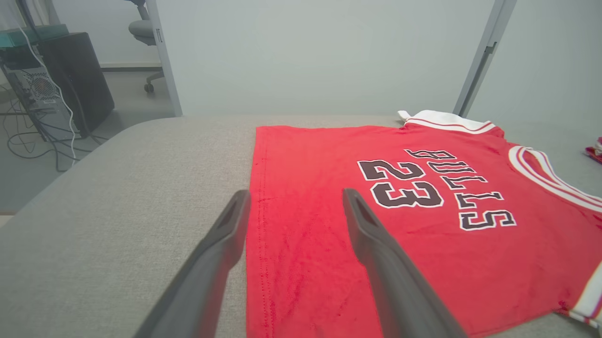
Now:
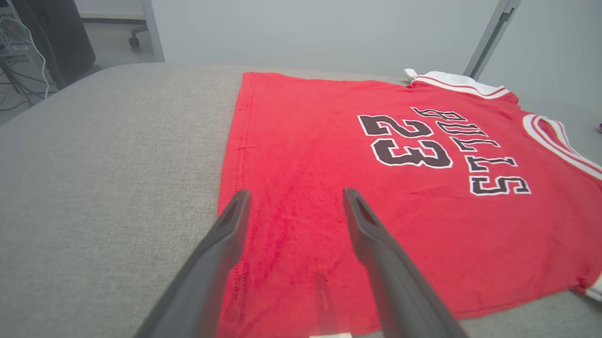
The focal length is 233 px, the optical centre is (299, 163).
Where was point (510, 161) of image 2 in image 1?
[496, 195]
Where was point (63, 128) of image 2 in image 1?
[108, 188]
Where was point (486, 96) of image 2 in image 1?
[474, 131]
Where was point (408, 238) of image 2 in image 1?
hidden
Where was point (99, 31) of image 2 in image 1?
[117, 80]
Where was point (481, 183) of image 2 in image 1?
[470, 218]
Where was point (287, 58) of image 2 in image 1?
[291, 101]
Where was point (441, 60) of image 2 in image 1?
[434, 92]
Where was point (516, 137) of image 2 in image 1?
[502, 171]
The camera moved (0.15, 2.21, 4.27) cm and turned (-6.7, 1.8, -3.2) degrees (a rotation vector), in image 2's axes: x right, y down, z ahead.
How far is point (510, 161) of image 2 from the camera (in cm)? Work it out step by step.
Match in image 1: (496, 195)
Lens distortion: too large to triangulate
Depth by eye ≈ 23.7 cm
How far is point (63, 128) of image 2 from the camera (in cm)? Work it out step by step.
Match in image 1: (108, 188)
Lens distortion: too large to triangulate
Depth by eye ≈ 23.4 cm
